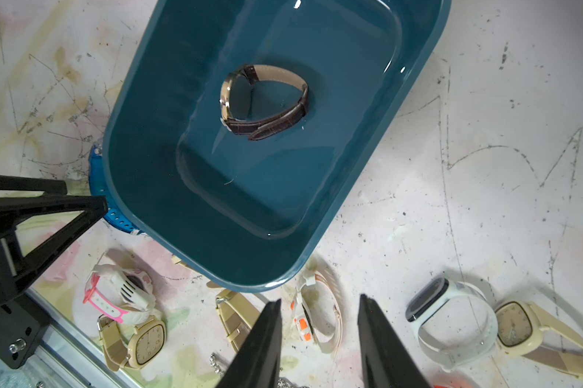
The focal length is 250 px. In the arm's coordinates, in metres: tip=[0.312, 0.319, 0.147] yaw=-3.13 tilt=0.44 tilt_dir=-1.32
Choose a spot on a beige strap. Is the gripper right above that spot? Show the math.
Beige strap: at (238, 315)
Spot straight below the gripper: (334, 228)
Error right in the image ≈ -0.093 m
Error up in the image ≈ -0.084 m
Image right, in the arm's axes = (cos(yaw), sin(yaw)) = (cos(-3.13), sin(-3.13)) = (-1.000, -0.012)
Image up, in the arm's axes = (-sin(yaw), cos(yaw)) = (0.012, -1.000)
Move = error right × image right + error up × image up = -0.093 × (-1.000, -0.012) + (-0.084) × (0.012, -1.000) = (0.092, 0.085) m
Goal = tip + move = (0.312, 0.319) + (0.092, 0.085) = (0.404, 0.404) m
Distance to move = √(0.092² + 0.085²) = 0.125 m
Lined up (within 0.02 m)? 0.125 ≥ 0.02, so no
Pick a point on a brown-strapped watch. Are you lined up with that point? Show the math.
Brown-strapped watch: at (236, 89)
Spot straight below the gripper: (334, 228)
Error right in the image ≈ -0.076 m
Error up in the image ≈ 0.107 m
Image right, in the arm's axes = (cos(yaw), sin(yaw)) = (cos(-3.13), sin(-3.13)) = (-1.000, -0.012)
Image up, in the arm's axes = (-sin(yaw), cos(yaw)) = (0.012, -1.000)
Move = error right × image right + error up × image up = -0.076 × (-1.000, -0.012) + 0.107 × (0.012, -1.000) = (0.077, -0.106) m
Goal = tip + move = (0.312, 0.319) + (0.077, -0.106) = (0.389, 0.213) m
Distance to move = √(0.077² + (-0.106)²) = 0.131 m
Lined up (within 0.02 m)? 0.131 ≥ 0.02, so no
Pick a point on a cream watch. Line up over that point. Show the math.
Cream watch: at (526, 321)
Spot straight below the gripper: (334, 228)
Error right in the image ≈ 0.145 m
Error up in the image ≈ -0.057 m
Image right, in the arm's axes = (cos(yaw), sin(yaw)) = (cos(-3.13), sin(-3.13)) = (-1.000, -0.012)
Image up, in the arm's axes = (-sin(yaw), cos(yaw)) = (0.012, -1.000)
Move = error right × image right + error up × image up = 0.145 × (-1.000, -0.012) + (-0.057) × (0.012, -1.000) = (-0.146, 0.055) m
Goal = tip + move = (0.312, 0.319) + (-0.146, 0.055) = (0.166, 0.374) m
Distance to move = √((-0.146)² + 0.055²) = 0.156 m
Lined up before the move (within 0.02 m)? 0.156 ≥ 0.02, so no
